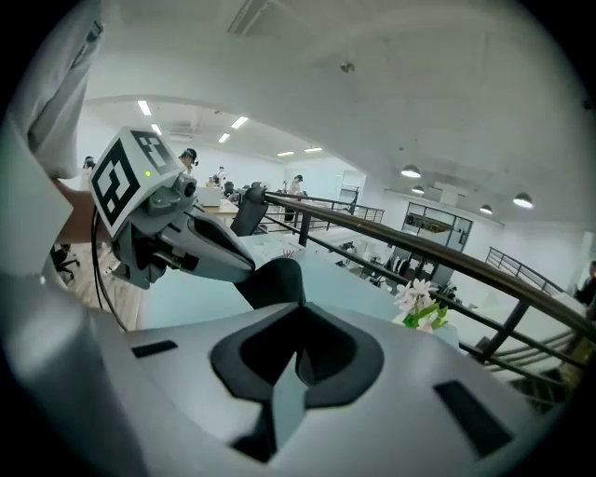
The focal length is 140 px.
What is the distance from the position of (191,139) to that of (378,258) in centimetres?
977.9

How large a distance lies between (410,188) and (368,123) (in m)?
4.307

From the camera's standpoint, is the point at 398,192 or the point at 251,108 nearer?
the point at 251,108

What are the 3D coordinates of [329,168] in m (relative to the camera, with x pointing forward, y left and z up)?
(5.611, -1.136, 2.844)

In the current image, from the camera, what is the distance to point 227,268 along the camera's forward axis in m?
0.129

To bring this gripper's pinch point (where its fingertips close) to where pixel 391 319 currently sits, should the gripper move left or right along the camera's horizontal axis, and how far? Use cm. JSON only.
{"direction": "right", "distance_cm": 31.8}

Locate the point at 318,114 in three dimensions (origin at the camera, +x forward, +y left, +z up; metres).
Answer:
(2.315, -0.331, 2.437)

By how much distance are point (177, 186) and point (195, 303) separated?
0.397 m

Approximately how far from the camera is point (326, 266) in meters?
0.707

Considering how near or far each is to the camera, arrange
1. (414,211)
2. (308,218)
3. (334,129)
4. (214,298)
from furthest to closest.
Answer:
(414,211), (334,129), (308,218), (214,298)

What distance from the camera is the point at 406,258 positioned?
546.1 cm

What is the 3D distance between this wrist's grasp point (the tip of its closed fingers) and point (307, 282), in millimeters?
473

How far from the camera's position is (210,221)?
0.158m

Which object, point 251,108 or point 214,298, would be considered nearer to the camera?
point 214,298

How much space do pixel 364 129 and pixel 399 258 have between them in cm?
543.9

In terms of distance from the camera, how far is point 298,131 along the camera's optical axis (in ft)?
8.437

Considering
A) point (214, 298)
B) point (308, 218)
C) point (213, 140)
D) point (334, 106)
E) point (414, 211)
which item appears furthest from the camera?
point (414, 211)

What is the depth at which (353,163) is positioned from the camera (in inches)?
161.32

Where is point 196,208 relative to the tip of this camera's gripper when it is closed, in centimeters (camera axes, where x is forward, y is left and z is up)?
(4.5, 12.7, 8.7)

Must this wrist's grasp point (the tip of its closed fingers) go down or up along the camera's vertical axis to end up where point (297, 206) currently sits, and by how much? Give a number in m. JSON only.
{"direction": "up", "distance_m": 0.274}

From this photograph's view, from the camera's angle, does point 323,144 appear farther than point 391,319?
Yes

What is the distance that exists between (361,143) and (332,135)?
3.369 ft

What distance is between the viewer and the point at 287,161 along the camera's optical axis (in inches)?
251.84

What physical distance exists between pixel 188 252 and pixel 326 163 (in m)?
6.459

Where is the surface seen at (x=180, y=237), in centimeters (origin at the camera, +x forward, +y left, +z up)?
(10.1, 10.8, -0.2)

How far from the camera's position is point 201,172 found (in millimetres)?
4833

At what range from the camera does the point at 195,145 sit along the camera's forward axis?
14.382 feet
